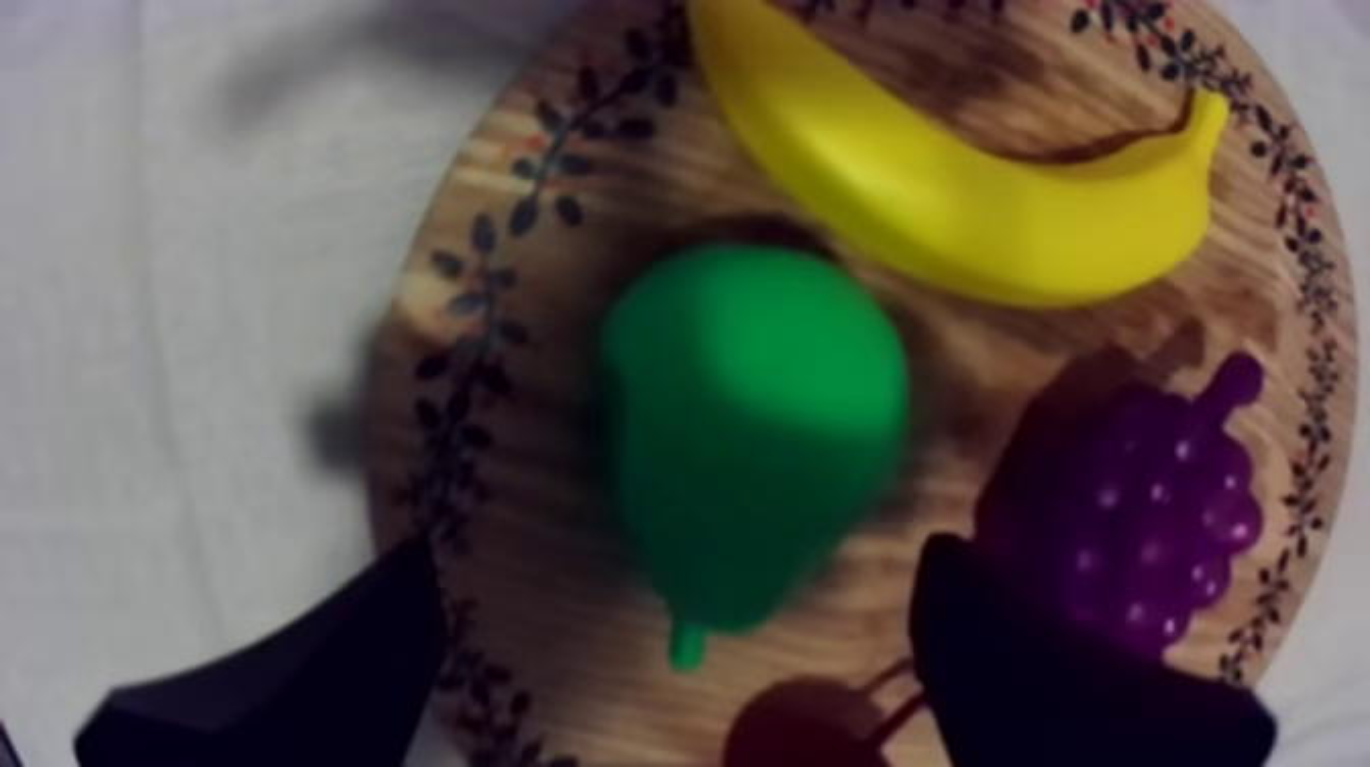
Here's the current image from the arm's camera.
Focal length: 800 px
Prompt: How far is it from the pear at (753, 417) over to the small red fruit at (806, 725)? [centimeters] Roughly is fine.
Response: 11cm

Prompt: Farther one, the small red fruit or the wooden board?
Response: the small red fruit

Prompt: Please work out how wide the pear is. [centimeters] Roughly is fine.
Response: 6cm

